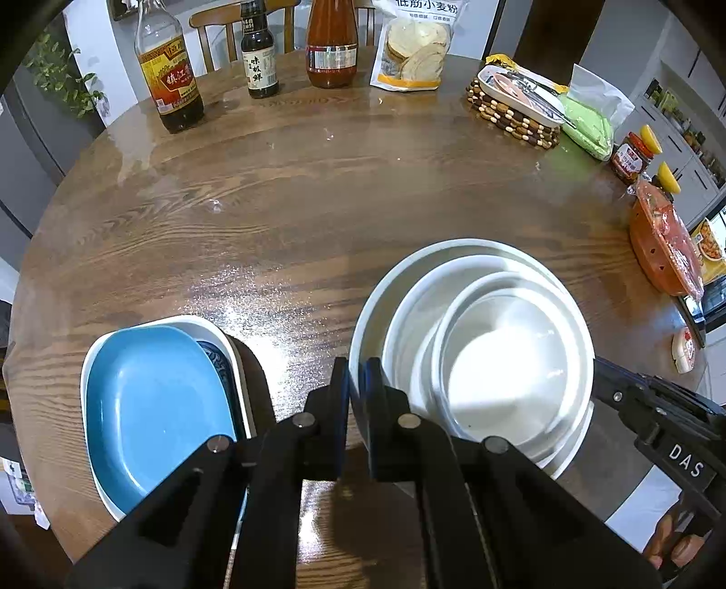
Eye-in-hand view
What's the range from the camera to point (x=509, y=333)? -> 13.6 cm
How far is the blue plate at (x=154, y=408) from the white rectangular dish at (x=210, y=328)? -> 7.4 cm
Tell me the distance from the camera to the wide white plate at (x=399, y=277). -> 12.8 cm
Determine whether the beaded trivet at (x=513, y=118) or the blue plate at (x=154, y=408) is closer to the camera. -> the blue plate
Tell me: point (x=575, y=465) or point (x=144, y=188), which is nearer the camera? -> point (x=575, y=465)
